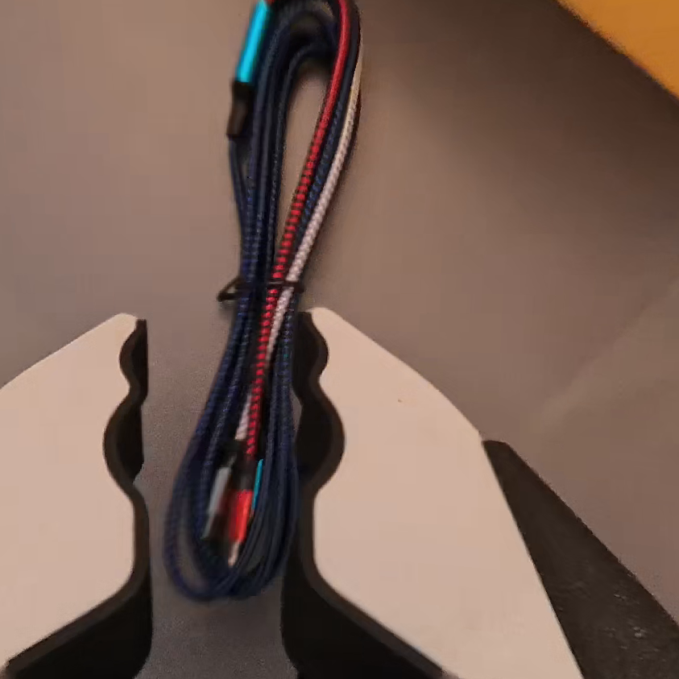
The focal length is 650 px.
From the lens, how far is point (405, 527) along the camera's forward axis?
3.20 inches

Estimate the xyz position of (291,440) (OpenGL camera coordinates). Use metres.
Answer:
(-0.015, -0.030, -0.186)

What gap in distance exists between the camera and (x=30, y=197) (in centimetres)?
20.0

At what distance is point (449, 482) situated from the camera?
8.9 cm

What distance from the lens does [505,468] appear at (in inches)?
3.70

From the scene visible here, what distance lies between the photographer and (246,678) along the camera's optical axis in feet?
0.628

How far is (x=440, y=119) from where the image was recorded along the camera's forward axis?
0.218 meters

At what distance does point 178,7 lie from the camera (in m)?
0.213

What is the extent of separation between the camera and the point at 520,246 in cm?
21.7

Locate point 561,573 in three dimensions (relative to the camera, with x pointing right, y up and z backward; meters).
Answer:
(0.025, -0.027, -0.079)

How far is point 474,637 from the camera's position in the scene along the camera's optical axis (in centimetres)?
6.9
